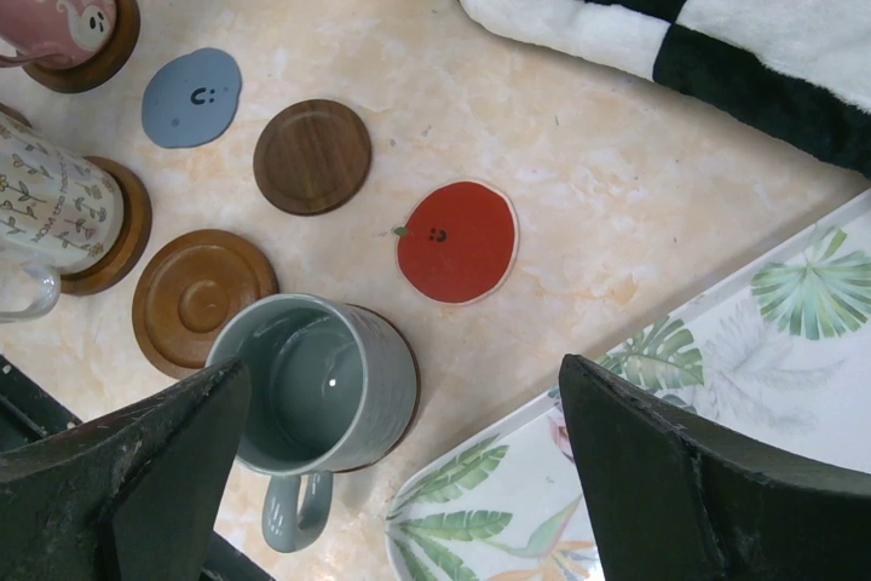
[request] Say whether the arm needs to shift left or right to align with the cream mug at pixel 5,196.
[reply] Left.
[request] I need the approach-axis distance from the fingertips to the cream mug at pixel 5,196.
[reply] ~0.154 m.
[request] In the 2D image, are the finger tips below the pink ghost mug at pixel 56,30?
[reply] Yes.
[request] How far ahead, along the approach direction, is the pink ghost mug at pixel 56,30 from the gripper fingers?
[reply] ~0.318 m.
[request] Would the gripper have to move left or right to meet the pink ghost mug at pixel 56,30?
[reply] Left.
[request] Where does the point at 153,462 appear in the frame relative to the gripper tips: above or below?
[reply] Below.
